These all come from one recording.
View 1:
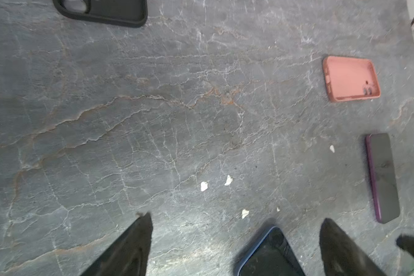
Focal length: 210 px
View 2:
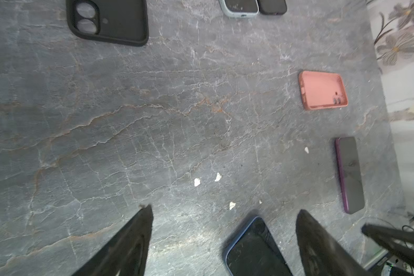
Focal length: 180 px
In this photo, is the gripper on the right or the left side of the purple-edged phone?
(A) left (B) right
A

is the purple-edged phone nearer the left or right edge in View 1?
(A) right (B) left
A

